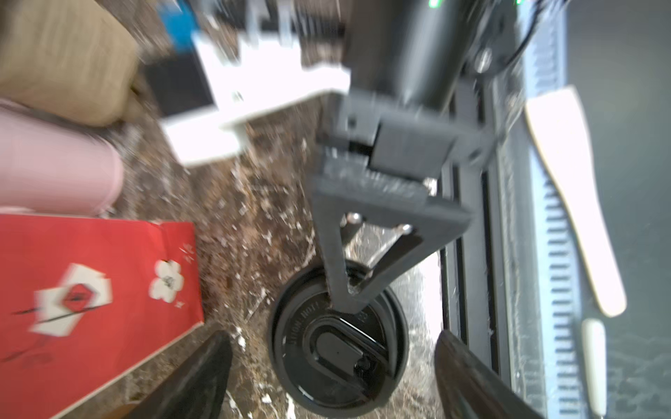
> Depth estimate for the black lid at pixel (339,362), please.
Around 132 millimetres.
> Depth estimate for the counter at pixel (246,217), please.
Around 269 millimetres.
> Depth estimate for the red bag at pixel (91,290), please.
Around 155 millimetres.
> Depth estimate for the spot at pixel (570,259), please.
Around 233 millimetres.
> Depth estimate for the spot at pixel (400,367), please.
Around 139 millimetres.
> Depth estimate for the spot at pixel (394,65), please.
Around 91 millimetres.
